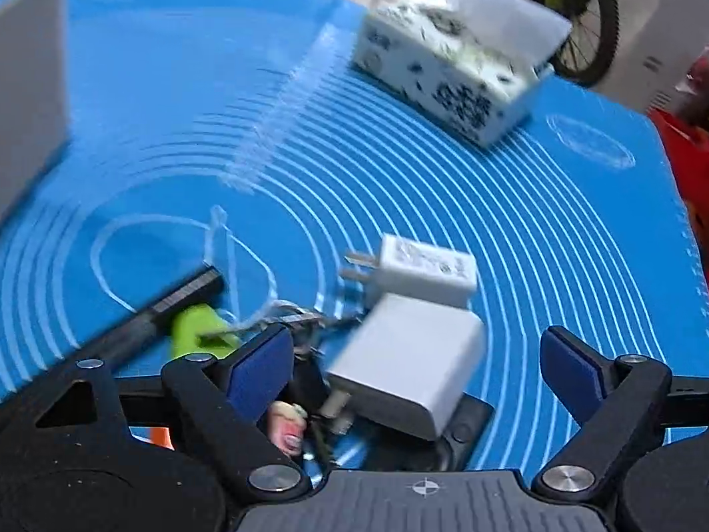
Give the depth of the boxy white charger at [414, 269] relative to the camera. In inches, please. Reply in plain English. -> The estimated depth of the boxy white charger at [414, 269] from the camera is 8.6in.
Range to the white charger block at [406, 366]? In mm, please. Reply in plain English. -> The white charger block at [406, 366] is at a depth of 184mm.
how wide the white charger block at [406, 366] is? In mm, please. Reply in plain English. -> From the image, the width of the white charger block at [406, 366] is estimated at 50mm.
